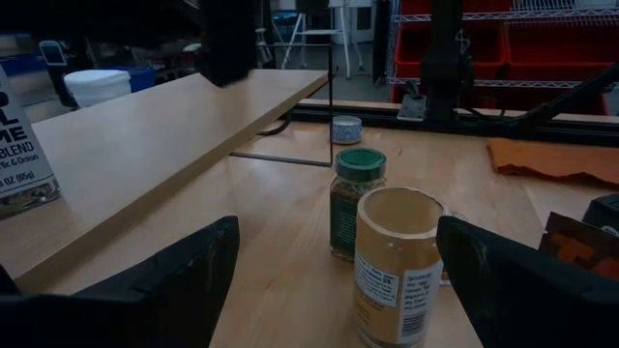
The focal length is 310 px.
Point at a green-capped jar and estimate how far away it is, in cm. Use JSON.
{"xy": [360, 162], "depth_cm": 27.5}
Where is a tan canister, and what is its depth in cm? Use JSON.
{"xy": [398, 264], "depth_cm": 18.8}
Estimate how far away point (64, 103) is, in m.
3.039
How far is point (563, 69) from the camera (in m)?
1.606
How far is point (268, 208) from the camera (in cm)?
41.6
